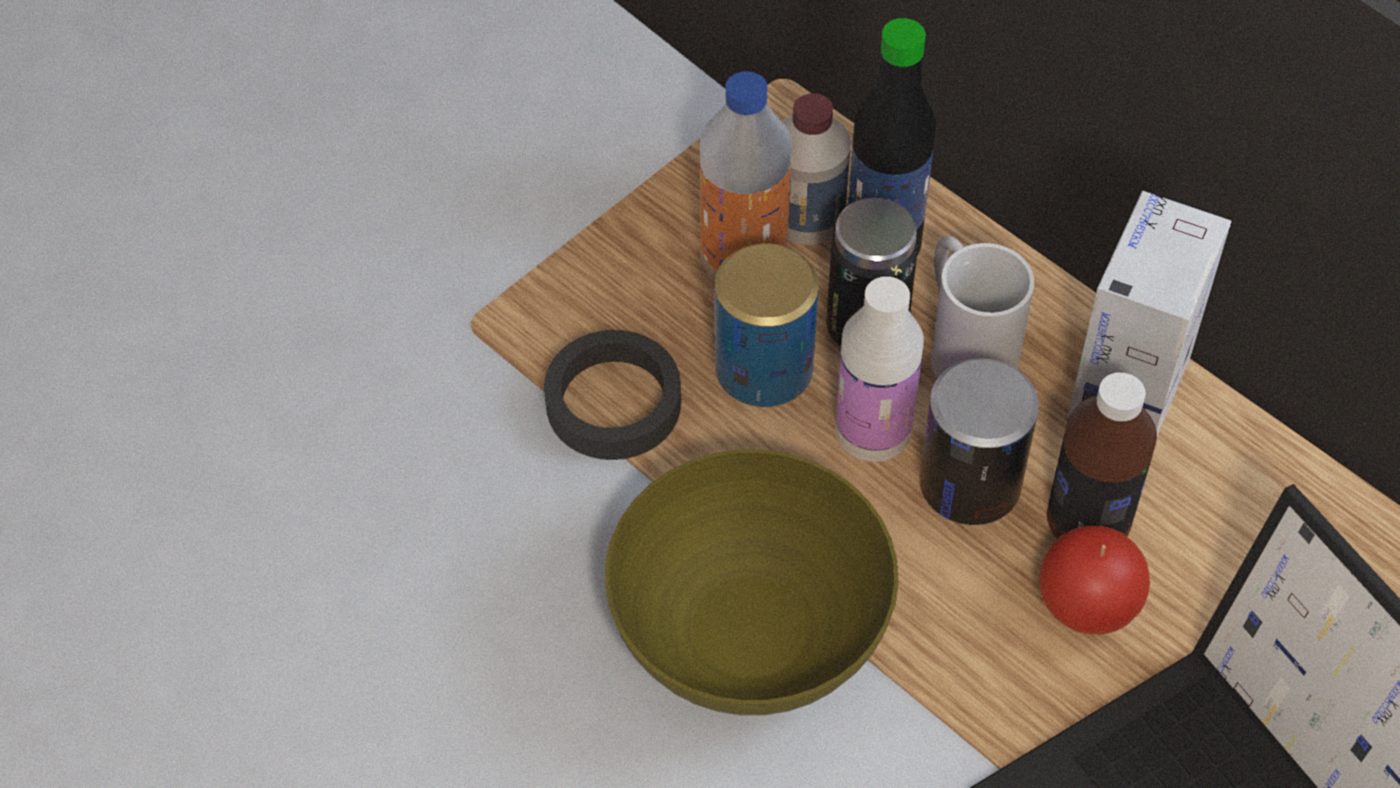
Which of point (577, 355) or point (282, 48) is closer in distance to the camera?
point (577, 355)

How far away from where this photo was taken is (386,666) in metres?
1.526

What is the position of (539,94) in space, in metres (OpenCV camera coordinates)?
(-0.132, -0.247, 1.827)

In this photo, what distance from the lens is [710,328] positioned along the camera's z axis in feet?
5.533

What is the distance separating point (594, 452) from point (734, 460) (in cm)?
12.9

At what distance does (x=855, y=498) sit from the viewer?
1.512 meters

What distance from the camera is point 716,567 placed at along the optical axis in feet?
5.112

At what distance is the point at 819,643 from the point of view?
152.4 centimetres

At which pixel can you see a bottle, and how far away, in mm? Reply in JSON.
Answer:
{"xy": [895, 127], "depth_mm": 1590}

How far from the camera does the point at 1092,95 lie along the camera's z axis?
2.047 meters

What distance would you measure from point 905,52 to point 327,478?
1.695 ft

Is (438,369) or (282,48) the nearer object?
(438,369)

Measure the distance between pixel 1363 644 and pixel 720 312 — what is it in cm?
49.7

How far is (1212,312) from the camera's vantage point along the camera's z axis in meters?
2.102

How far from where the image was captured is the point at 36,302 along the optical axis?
1.707 meters

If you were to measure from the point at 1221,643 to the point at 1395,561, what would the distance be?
0.173 m

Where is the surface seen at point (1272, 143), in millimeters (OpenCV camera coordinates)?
(490, -214, 1895)

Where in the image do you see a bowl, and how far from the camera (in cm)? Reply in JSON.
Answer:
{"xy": [751, 581], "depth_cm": 155.5}
